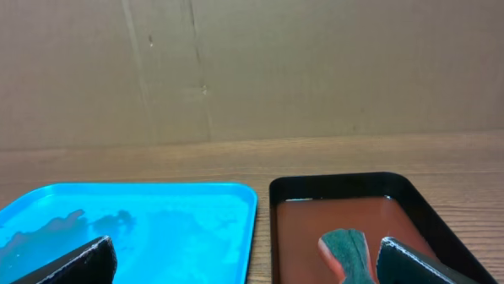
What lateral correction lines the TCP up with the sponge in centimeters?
10.4 right
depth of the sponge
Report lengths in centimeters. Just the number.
29.3
